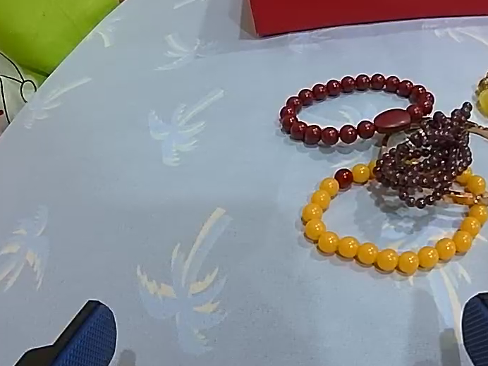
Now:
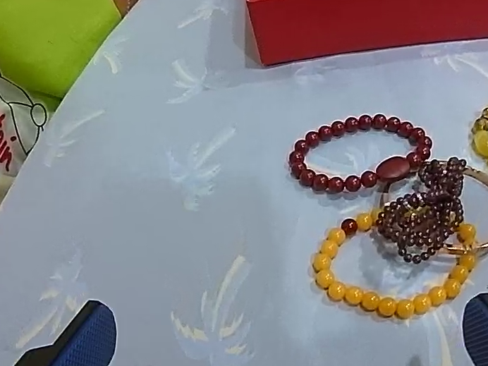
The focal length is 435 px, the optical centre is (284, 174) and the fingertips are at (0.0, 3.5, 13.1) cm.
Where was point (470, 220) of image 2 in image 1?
[479, 172]
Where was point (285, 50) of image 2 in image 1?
[281, 20]
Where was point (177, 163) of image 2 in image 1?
[160, 122]
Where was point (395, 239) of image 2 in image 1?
[396, 186]
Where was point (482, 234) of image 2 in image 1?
out of view
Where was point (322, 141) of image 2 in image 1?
[315, 100]
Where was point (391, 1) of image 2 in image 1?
out of view
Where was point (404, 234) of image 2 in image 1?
[406, 180]
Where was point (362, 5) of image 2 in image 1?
out of view
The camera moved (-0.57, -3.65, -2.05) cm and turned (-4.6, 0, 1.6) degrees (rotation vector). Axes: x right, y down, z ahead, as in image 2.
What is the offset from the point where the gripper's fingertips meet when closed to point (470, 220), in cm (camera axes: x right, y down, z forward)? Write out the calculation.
Match in image 1: (479, 172)
Lens distortion: large, but it mostly cancels out here
Corrected for the turn = (479, 172) rotated by (4.6, 0, -1.6) degrees = (479, 132)
Parallax in y = 132 − 220 = -88 px
Pixels from centre = 132 − 174 = -42 px
Depth = (focal length × move down − pixels from centre × move ahead) ÷ parallax = (435 × (-3.65) − (-42) × (-2.05)) ÷ (-88) = (-1587.75 − 86.1) ÷ (-88) = -1673.85 ÷ (-88) = 19.0 cm
Right of the camera ≈ 8.8 cm
Down from the camera ≈ 2.2 cm
From the fingertips = (right, down, depth) − fingertips = (8.8, 2.2, 19.0) − (0.0, 3.5, 13.1) = (8.8, -1.3, 5.9) cm
Would closing now pinch that exact spot? no
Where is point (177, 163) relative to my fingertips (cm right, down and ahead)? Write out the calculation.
Match in image 1: (160, 122)
Lens distortion: small
Corrected for the turn = (160, 122) rotated by (4.6, 0, -1.6) degrees = (157, 90)
Parallax in y = 90 − 163 = -73 px
Pixels from centre = 90 − 174 = -84 px
Depth = (focal length × move down − pixels from centre × move ahead) ÷ parallax = (435 × (-3.65) − (-84) × (-2.05)) ÷ (-73) = (-1587.75 − 172.2) ÷ (-73) = -1759.95 ÷ (-73) = 24.1 cm
Right of the camera ≈ -6.1 cm
Down from the camera ≈ -0.6 cm
From the fingertips = (right, down, depth) − fingertips = (-6.1, -0.6, 24.1) − (0.0, 3.5, 13.1) = (-6.1, -4.1, 11.0) cm
Would closing now pinch that exact spot? no
